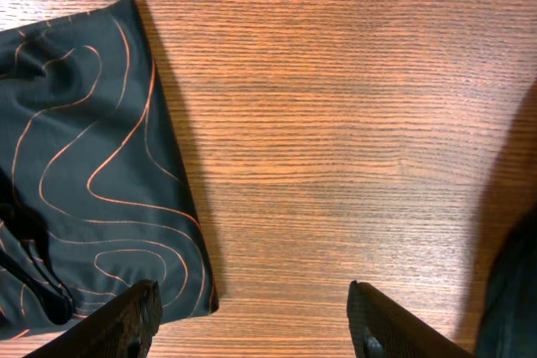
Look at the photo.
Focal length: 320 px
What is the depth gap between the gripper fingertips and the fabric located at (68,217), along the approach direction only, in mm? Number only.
98
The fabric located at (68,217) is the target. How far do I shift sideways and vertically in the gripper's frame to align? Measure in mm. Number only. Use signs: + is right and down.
(-115, 34)
